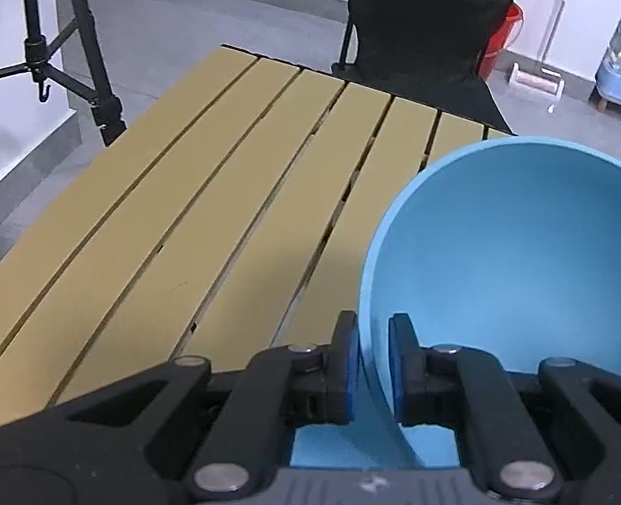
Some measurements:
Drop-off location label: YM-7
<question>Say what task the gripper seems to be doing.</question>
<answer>Gripping a bowl by its rim</answer>
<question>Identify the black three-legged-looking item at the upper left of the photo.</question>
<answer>It looks like the lower part of a black tripod or stand.</answer>
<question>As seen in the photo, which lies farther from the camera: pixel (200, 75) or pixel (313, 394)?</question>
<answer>Pixel (200, 75).</answer>
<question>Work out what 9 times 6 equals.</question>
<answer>54</answer>
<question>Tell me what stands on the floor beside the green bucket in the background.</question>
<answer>The bucket is red, not green</answer>
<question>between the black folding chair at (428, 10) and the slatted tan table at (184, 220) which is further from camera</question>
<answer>The black folding chair.</answer>
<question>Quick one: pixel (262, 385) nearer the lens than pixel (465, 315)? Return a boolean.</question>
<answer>True</answer>
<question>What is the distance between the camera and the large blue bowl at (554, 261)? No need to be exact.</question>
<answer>20 cm.</answer>
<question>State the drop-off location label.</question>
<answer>YM-7</answer>
